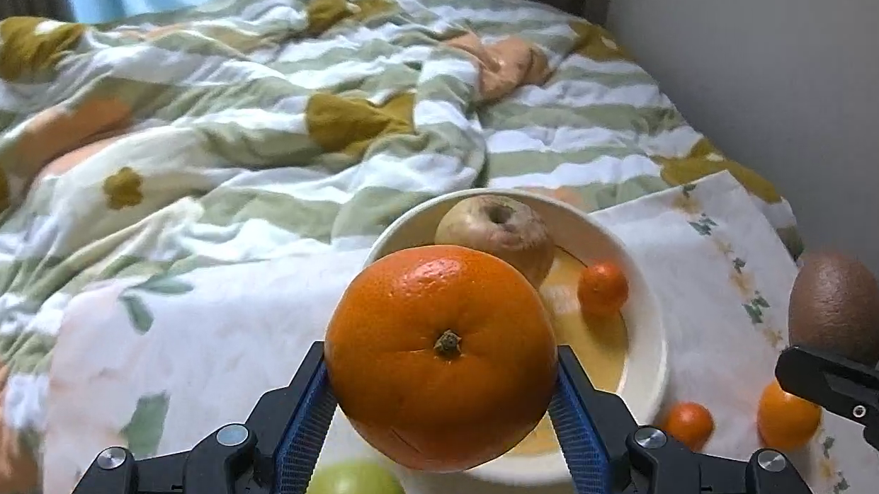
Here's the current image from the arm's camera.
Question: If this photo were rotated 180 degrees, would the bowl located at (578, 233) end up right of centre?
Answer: no

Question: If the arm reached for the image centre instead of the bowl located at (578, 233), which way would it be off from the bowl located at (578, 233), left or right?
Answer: left

